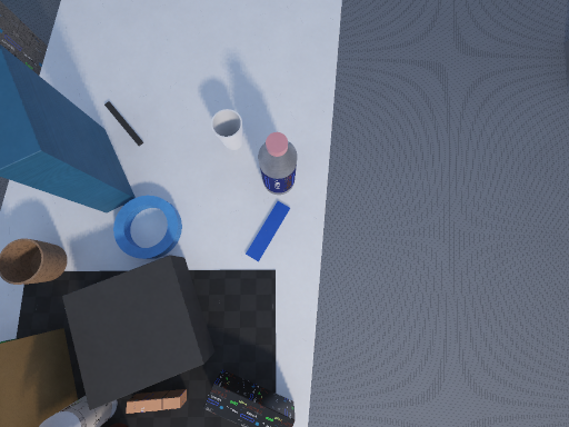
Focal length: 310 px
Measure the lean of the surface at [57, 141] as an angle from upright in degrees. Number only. 0
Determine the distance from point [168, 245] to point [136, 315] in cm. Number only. 12.2
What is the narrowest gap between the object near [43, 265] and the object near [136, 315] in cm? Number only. 6.1
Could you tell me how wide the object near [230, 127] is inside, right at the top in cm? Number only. 4.7
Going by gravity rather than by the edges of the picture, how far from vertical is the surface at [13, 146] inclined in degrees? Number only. 90
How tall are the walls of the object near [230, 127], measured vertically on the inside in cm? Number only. 7.4
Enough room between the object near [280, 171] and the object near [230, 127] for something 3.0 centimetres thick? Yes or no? Yes
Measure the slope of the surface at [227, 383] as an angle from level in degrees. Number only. 89
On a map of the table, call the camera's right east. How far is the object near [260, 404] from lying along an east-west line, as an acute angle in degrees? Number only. 22
